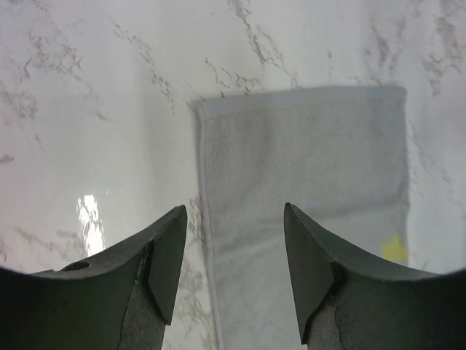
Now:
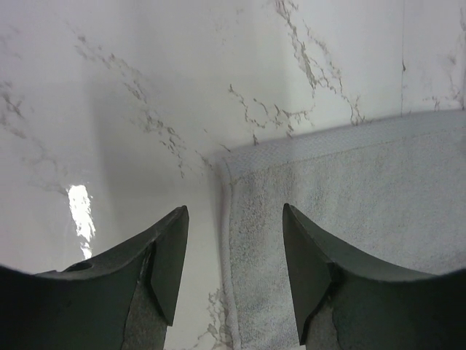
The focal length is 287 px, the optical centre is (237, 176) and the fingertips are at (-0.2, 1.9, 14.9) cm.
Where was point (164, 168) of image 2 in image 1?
[162, 107]
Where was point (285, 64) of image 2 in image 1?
[242, 47]
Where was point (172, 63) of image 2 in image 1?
[169, 43]
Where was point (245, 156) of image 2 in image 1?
[215, 104]
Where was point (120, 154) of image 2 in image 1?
[136, 96]
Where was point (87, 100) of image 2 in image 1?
[118, 62]
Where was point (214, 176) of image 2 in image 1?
[194, 115]
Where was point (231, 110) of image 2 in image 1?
[206, 74]
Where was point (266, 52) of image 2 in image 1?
[230, 39]
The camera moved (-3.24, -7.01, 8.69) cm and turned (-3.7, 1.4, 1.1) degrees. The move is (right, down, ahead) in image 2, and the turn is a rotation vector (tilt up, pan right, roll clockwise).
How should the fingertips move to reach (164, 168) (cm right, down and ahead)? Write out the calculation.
Same point in image 1: (162, 107)
Lens distortion: small
With the camera's turn undone = (162, 107) rotated by (3.7, -1.4, -1.1) degrees = (152, 88)
Parallax in y = 88 - 168 = -80 px
Pixels from centre = 88 - 176 = -88 px
Depth = (focal length * move down - pixels from centre * move ahead) / parallax = (287 * (-7.01) - (-88) * 8.69) / (-80) = (-2011.87 - (-764.72)) / (-80) = -1247.15 / (-80) = 15.6 cm
Right of the camera = (x - centre x) * depth / focal length = (164 - 237) * 15.6 / 287 = -4.0 cm
Down from the camera = (y - centre y) * depth / focal length = (168 - 176) * 15.6 / 287 = -0.4 cm
From the fingertips = (right, down, depth) - fingertips = (-4.0, -0.4, 15.6) - (-0.2, 1.9, 14.9) = (-3.8, -2.3, 0.7) cm
Would closing now pinch that exact spot? no
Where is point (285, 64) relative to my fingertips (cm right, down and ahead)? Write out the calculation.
Same point in image 1: (242, 47)
Lens distortion: small
With the camera's turn undone = (242, 47) rotated by (3.7, -1.4, -1.1) degrees = (232, 24)
Parallax in x = 232 - 285 = -53 px
Pixels from centre = 232 - 237 = -5 px
Depth = (focal length * move right - pixels from centre * move ahead) / parallax = (287 * (-3.24) - (-5) * 8.69) / (-53) = (-929.88 - (-43.45)) / (-53) = -886.43 / (-53) = 16.7 cm
Right of the camera = (x - centre x) * depth / focal length = (285 - 237) * 16.7 / 287 = 2.8 cm
Down from the camera = (y - centre y) * depth / focal length = (64 - 176) * 16.7 / 287 = -6.5 cm
From the fingertips = (right, down, depth) - fingertips = (2.8, -6.5, 16.7) - (-0.2, 1.9, 14.9) = (3.0, -8.4, 1.8) cm
Would closing now pinch that exact spot? no
